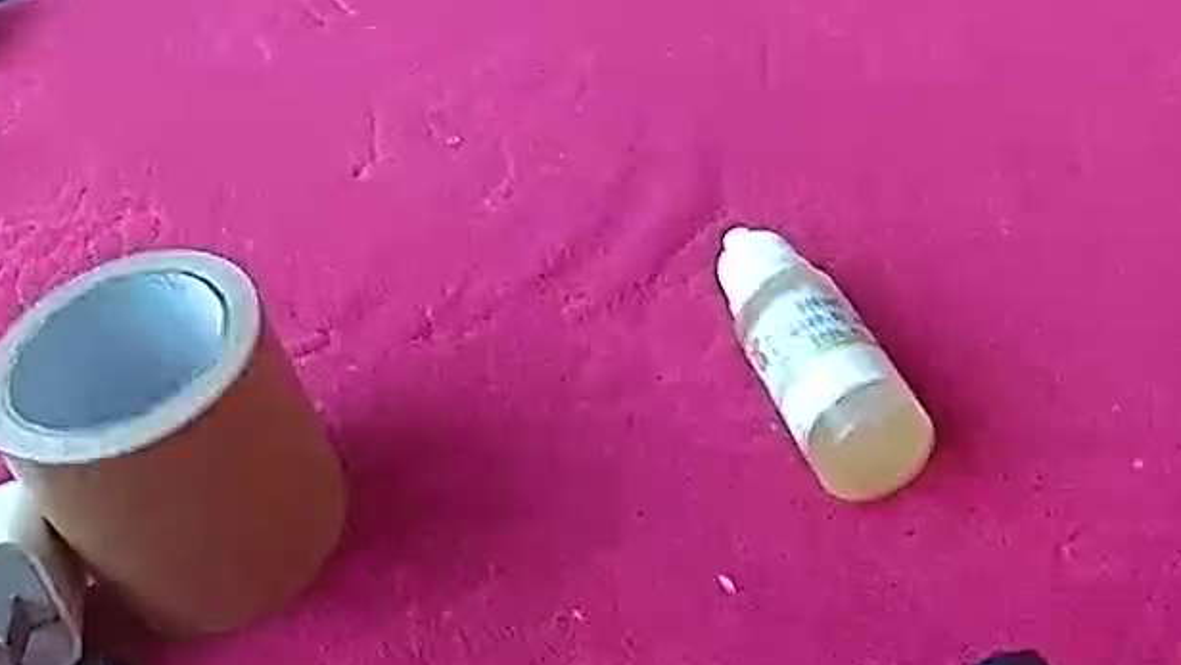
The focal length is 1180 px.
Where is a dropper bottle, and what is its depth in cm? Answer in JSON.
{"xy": [825, 366], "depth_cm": 18.2}
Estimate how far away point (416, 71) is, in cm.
32.2
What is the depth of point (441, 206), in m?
0.274
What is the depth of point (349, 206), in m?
0.283
